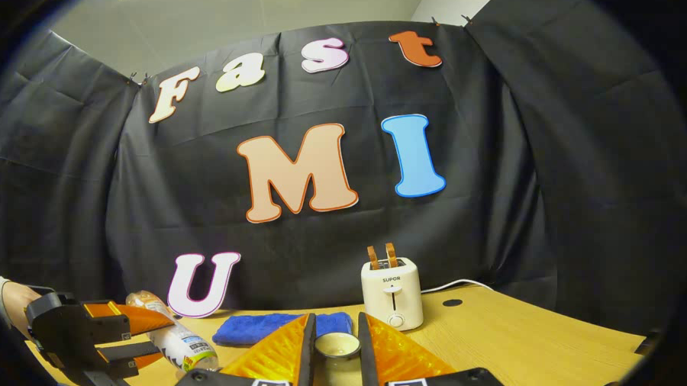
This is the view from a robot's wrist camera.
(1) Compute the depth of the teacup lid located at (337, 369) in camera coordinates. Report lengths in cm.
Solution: The teacup lid located at (337, 369) has a depth from the camera of 9.2 centimetres.
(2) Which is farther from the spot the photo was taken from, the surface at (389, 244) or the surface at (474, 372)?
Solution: Of the surface at (389, 244) and the surface at (474, 372), the more distant from the viewpoint is the surface at (389, 244).
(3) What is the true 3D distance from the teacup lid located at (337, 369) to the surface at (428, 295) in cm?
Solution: The teacup lid located at (337, 369) and the surface at (428, 295) are 68.3 centimetres apart.
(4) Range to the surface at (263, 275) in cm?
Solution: The surface at (263, 275) lies at roughly 73.5 centimetres from the camera.
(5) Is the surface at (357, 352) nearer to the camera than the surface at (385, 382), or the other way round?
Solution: The nearer to the camera, of the surface at (385, 382) and the surface at (357, 352), is the surface at (385, 382).
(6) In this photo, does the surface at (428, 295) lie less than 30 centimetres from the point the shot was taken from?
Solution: no
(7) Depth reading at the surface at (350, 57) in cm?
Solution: The range from the camera to the surface at (350, 57) is 92.2 centimetres.
